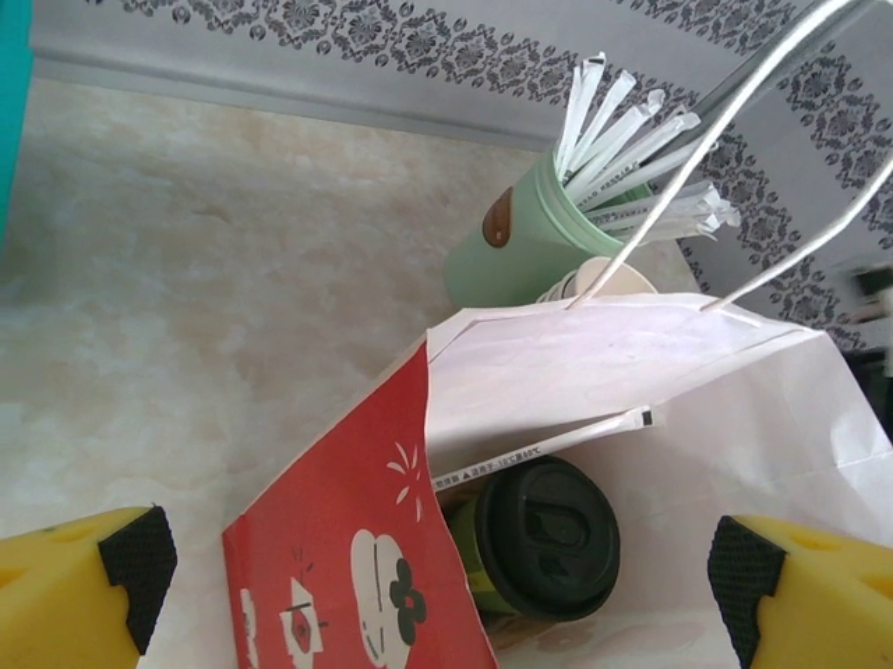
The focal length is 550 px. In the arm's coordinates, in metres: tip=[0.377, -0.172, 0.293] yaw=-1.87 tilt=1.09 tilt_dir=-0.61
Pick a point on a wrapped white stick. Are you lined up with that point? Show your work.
Wrapped white stick: pixel (544, 446)
Spot straight below the gripper: (186, 626)
Offset right in the picture ≈ 0.148 m
Offset up in the picture ≈ 0.090 m
Picture right, in the arm's axes = (cos(yaw), sin(yaw)) = (cos(-1.87), sin(-1.87)) = (-0.295, -0.956)
Picture up, in the arm's axes = (-sin(yaw), cos(yaw)) = (0.956, -0.295)
Move = offset right × picture right + offset up × picture up = 0.148 × (-0.295, -0.956) + 0.090 × (0.956, -0.295) = (0.042, -0.168) m
New position = tip + move = (0.377, -0.172) + (0.042, -0.168) = (0.419, -0.340) m
Length of the move = √(0.042² + (-0.168)²) = 0.173 m
Lined up (within 0.02 m)? 0.173 ≥ 0.02, so no
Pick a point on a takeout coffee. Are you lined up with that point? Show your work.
Takeout coffee: pixel (551, 537)
Spot straight below the gripper: (186, 626)
Offset right in the picture ≈ 0.151 m
Offset up in the picture ≈ 0.041 m
Picture right, in the arm's axes = (cos(yaw), sin(yaw)) = (cos(-1.87), sin(-1.87)) = (-0.295, -0.956)
Picture up, in the arm's axes = (-sin(yaw), cos(yaw)) = (0.956, -0.295)
Move = offset right × picture right + offset up × picture up = 0.151 × (-0.295, -0.956) + 0.041 × (0.956, -0.295) = (-0.005, -0.156) m
New position = tip + move = (0.377, -0.172) + (-0.005, -0.156) = (0.372, -0.328) m
Length of the move = √((-0.005)² + (-0.156)²) = 0.156 m
Lined up (within 0.02 m)? 0.156 ≥ 0.02, so no
